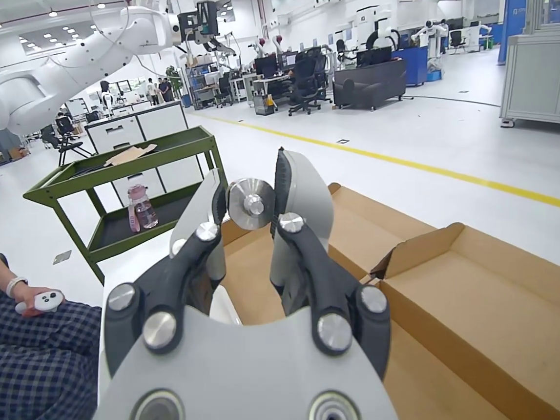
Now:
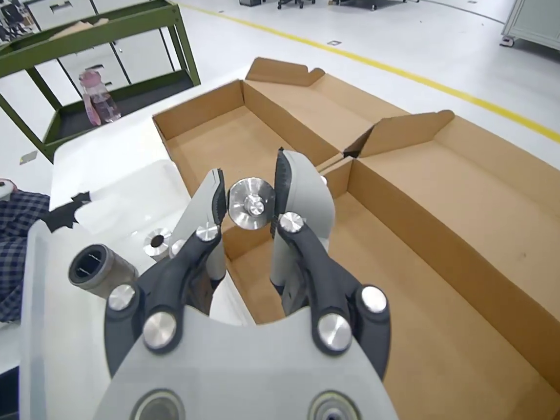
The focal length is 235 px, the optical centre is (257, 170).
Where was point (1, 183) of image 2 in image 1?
[52, 294]
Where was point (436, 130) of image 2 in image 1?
[451, 242]
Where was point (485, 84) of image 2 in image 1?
[495, 166]
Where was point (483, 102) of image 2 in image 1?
[497, 184]
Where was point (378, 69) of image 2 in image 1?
[387, 162]
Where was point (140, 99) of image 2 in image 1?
[175, 206]
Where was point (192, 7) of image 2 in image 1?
[216, 118]
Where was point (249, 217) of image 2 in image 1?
moved
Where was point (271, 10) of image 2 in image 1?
[283, 117]
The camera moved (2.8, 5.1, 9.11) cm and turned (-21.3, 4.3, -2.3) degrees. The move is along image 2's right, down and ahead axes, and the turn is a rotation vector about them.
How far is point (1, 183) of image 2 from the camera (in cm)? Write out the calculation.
In image 1: (52, 294)
Lens distortion: too large to triangulate
Depth ≈ 57.4 cm
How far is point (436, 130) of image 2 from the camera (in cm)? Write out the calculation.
In image 1: (451, 242)
Lens distortion: too large to triangulate
Depth ≈ 39.5 cm
